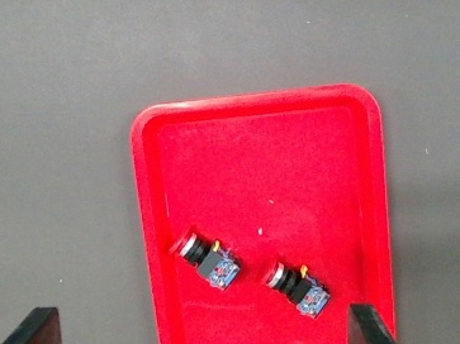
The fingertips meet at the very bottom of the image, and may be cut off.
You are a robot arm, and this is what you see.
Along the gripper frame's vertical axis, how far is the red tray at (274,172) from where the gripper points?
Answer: up 0.5 centimeters
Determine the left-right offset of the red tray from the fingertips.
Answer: right 5.1 centimeters
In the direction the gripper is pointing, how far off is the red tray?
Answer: around 38.8 centimeters
